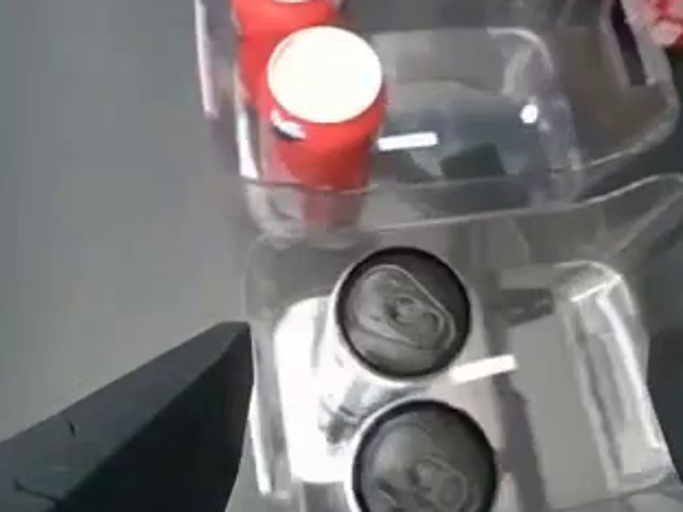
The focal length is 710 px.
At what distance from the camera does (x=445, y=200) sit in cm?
46.9

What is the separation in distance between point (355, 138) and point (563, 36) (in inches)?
10.01

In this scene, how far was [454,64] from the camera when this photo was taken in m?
0.507

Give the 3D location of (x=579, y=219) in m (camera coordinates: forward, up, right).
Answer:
(0.471, 0.025, 0.162)

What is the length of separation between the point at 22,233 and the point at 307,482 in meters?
0.229

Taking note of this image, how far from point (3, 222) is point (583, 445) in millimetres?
378

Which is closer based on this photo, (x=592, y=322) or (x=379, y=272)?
(x=379, y=272)

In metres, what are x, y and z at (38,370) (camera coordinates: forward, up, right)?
(0.422, -0.065, -0.172)

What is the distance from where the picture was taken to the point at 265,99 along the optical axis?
357 millimetres

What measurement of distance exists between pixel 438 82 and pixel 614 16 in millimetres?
127

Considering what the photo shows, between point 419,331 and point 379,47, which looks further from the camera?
point 379,47

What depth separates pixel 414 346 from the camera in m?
0.272

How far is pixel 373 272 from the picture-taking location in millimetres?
285

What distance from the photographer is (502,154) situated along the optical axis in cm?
48.5

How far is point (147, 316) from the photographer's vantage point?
435 millimetres

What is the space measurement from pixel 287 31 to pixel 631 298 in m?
0.275

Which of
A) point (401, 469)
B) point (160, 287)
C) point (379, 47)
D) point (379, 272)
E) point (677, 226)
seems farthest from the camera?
point (379, 47)

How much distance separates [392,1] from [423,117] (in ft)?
0.330

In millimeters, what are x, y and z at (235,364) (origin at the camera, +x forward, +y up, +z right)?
(96, -14, -14)

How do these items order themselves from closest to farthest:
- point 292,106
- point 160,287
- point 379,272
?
point 379,272 → point 292,106 → point 160,287

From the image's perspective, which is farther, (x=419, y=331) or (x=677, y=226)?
(x=677, y=226)

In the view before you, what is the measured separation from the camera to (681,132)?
0.501 metres

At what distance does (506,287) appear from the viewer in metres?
0.452
